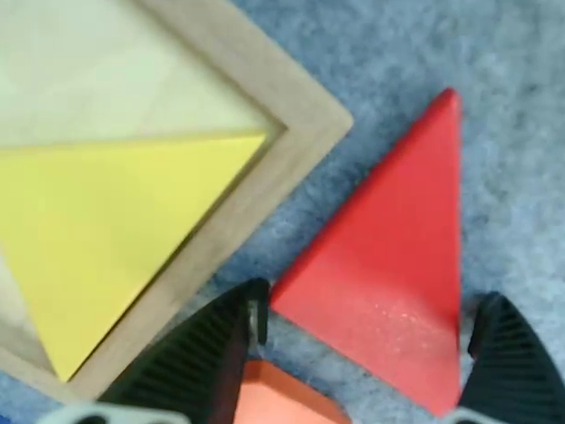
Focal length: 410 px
Of the surface at x=478, y=173 and the surface at x=399, y=399, the more remote from the camera is the surface at x=399, y=399.
Of the surface at x=279, y=362 and the red triangle seen at x=384, y=265, the more remote from the camera is the surface at x=279, y=362.
The z-distance from the camera to the surface at x=412, y=200 is nine centimetres.
The surface at x=399, y=399 and the red triangle seen at x=384, y=265 are six centimetres apart.
The camera is separated from the wooden tray seen at x=266, y=103 by eight centimetres.
The picture puts the surface at x=60, y=66 at a depth of nine centimetres.
The real-world distance between the surface at x=279, y=362 and the wooden tray seen at x=266, y=103 is approximately eight centimetres.
